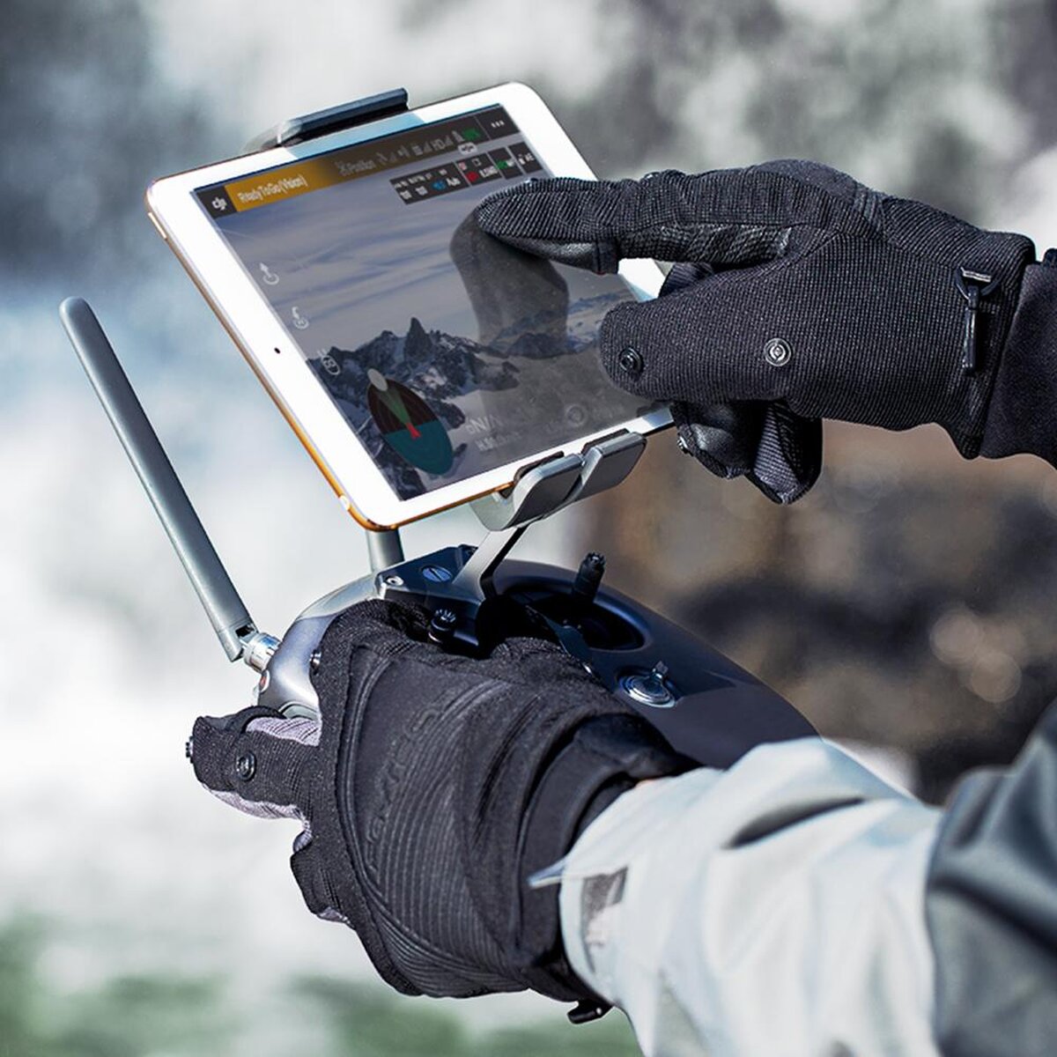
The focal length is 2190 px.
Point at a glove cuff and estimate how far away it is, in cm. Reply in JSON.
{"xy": [565, 820], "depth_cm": 67.9}
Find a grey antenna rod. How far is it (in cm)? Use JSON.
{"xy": [164, 487], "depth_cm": 86.8}
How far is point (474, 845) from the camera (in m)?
0.696
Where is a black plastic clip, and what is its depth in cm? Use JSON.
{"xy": [329, 120], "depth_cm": 87.7}
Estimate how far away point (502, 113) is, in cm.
91.2
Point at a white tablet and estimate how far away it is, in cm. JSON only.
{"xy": [409, 299], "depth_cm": 85.1}
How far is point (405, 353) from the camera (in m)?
0.839
